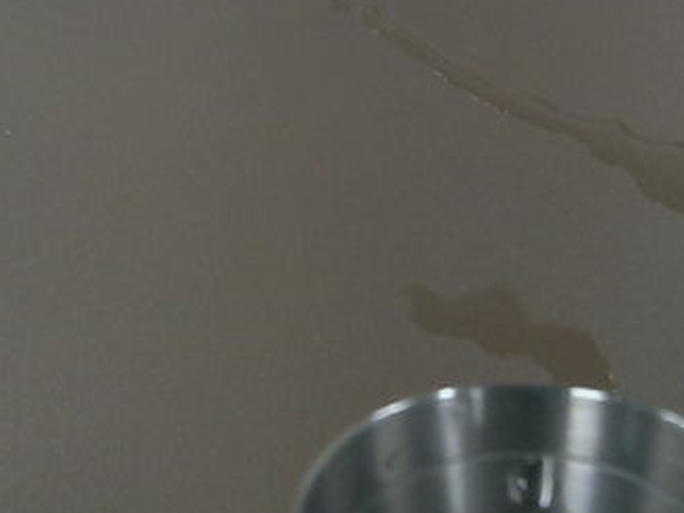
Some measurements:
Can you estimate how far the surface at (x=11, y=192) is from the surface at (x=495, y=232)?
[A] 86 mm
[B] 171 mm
B
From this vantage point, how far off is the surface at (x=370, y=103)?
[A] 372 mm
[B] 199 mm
A
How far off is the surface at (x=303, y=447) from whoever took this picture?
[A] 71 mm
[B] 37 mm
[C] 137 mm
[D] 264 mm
D
